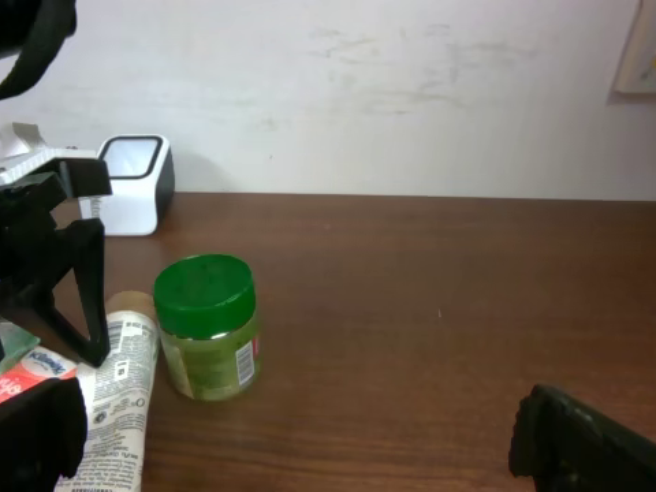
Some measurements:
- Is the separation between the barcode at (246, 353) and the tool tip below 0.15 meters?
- No.
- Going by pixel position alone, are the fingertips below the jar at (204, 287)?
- Yes.
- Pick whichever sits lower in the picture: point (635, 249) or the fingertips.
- The fingertips.
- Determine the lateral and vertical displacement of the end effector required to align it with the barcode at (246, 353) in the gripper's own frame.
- 0.032 meters to the left, then 0.121 meters down.
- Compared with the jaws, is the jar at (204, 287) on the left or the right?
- Left.
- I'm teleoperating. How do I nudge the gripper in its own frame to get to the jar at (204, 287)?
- 0.058 meters to the left, then 0.073 meters down, then 0.176 meters forward.
